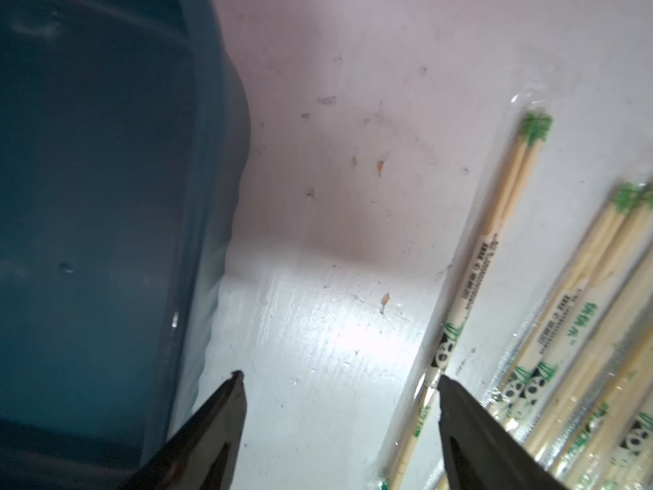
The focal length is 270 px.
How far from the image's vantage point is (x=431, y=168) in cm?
12.1

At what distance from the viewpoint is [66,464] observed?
0.16m

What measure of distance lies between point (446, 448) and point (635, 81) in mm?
162

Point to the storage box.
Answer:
[216,170]

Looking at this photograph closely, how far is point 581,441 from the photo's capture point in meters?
0.15

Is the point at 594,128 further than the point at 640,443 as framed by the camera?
No

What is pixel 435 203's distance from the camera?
0.12m

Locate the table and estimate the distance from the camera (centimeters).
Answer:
(327,275), 13.3 centimeters

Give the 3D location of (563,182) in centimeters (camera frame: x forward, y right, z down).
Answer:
(12.1, 10.9, -2.7)

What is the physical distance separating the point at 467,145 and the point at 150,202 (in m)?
0.14

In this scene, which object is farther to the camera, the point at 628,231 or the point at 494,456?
the point at 628,231

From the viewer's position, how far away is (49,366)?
0.476ft

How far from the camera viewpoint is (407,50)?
11.1 cm

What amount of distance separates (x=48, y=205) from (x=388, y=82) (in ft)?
0.52

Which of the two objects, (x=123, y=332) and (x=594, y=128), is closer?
(x=594, y=128)

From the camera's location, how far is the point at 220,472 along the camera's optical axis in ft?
0.29

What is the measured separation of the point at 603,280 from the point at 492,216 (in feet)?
0.22

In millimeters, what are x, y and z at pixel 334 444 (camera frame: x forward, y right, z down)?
(155, 5, 104)

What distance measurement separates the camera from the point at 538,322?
0.14 meters
